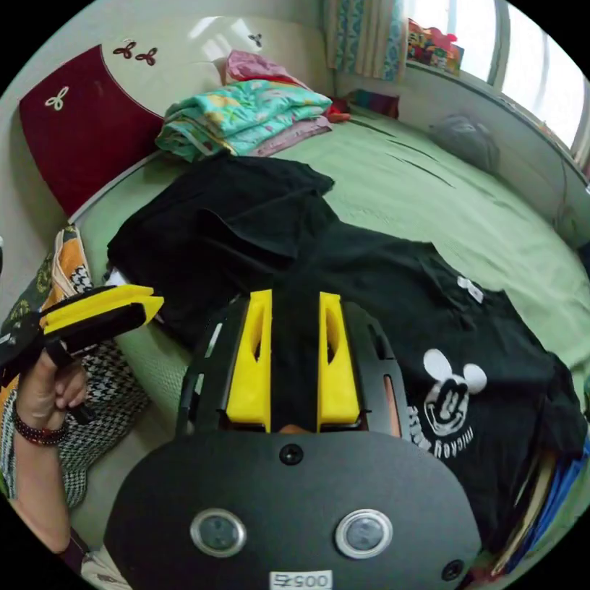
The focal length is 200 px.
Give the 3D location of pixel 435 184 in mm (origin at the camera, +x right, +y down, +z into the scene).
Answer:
(473, -376, 540)

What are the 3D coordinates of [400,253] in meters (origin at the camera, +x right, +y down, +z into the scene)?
(0.197, -0.079, 0.349)

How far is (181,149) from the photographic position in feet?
1.627

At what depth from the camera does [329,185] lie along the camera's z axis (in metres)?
0.415

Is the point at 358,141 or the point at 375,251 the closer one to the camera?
the point at 375,251

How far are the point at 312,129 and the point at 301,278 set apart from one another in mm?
768

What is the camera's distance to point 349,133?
766 mm

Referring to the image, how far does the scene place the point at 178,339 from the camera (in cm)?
29.7

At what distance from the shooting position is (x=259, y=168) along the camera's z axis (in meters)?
0.393

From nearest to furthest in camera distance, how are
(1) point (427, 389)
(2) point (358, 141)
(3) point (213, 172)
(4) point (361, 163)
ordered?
(1) point (427, 389) < (3) point (213, 172) < (4) point (361, 163) < (2) point (358, 141)

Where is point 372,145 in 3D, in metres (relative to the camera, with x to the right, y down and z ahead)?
(0.317, -0.619, 0.687)

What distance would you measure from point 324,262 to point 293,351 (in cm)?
15.1

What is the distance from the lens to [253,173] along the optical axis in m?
0.382

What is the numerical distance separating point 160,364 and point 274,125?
0.736 metres

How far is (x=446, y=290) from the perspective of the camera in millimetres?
315

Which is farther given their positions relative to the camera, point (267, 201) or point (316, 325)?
point (267, 201)

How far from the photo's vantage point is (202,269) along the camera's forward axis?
29.9 centimetres

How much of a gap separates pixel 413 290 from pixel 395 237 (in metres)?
0.114

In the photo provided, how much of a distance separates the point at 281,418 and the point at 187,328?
184mm

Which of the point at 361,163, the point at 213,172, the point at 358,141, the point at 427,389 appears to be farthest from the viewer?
the point at 358,141

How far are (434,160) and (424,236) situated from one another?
64.7 cm

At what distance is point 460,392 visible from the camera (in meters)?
0.226
